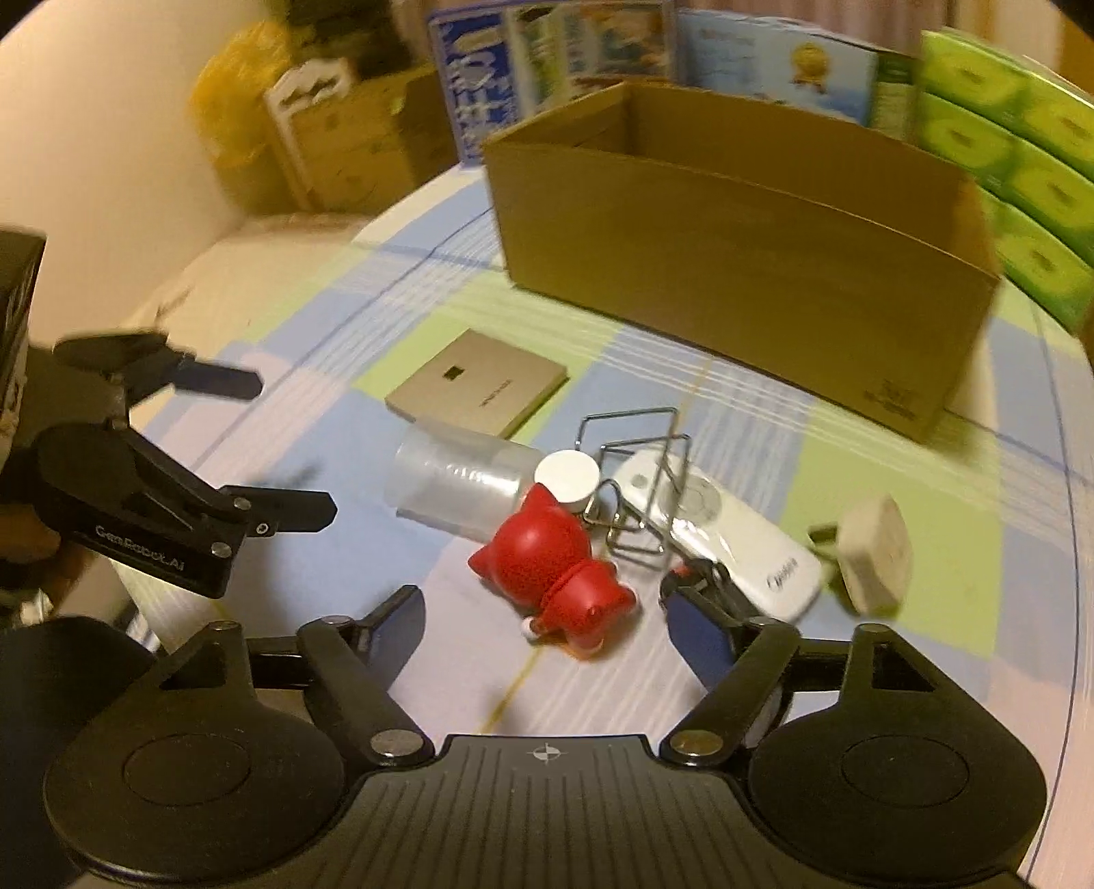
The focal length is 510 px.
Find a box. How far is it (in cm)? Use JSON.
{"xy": [818, 251], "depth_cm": 22.0}
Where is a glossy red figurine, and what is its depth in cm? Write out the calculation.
Location: (541, 560)
Edge pixels: (505, 521), (604, 638)
Apparent span = √((604 − 505)² + (638 − 521)²) = 153 px
Actual span ≈ 6.6 cm
Depth = focal length × actual span ÷ apparent span = 510 × 6.6 ÷ 153 = 22.0 cm
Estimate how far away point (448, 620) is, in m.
0.236
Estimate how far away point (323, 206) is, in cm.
124.0
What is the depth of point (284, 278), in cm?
105.9
